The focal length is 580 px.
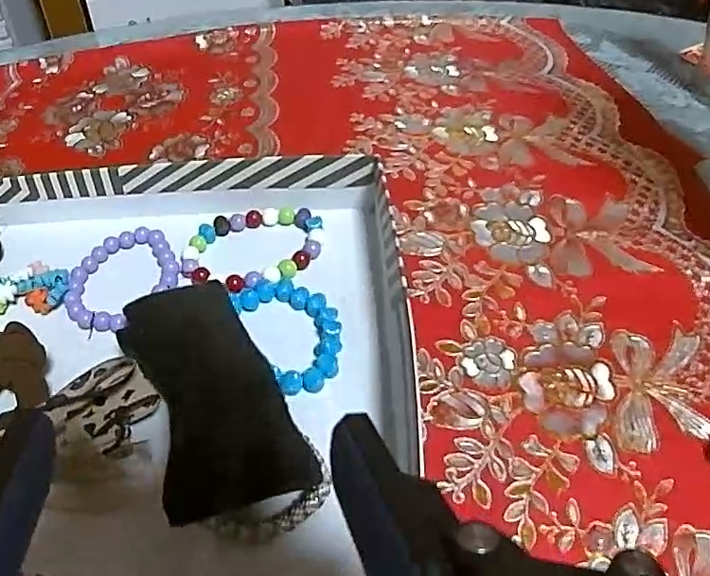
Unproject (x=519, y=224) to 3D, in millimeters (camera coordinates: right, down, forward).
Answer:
(96, -35, 325)

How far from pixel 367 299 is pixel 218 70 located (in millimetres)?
300

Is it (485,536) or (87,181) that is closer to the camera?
(485,536)

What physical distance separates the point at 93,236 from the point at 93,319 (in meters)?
0.072

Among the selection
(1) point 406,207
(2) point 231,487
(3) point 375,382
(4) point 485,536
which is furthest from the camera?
(1) point 406,207

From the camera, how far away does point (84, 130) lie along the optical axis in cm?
40.7

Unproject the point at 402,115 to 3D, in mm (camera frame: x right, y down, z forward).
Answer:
(39, -122, 408)

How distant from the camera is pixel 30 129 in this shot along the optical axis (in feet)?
1.370

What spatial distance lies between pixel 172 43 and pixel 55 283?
348mm

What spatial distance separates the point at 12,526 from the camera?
78 millimetres

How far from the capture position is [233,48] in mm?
505

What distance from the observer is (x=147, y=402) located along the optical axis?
217 millimetres

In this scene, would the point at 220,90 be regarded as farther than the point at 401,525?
Yes

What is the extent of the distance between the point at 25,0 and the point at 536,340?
1274mm

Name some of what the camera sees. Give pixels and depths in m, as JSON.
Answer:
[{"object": "black velvet stand", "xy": [223, 402], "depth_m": 0.189}]

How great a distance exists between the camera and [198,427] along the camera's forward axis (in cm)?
18.9

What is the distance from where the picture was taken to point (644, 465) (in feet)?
0.720

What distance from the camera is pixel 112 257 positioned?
11.75 inches
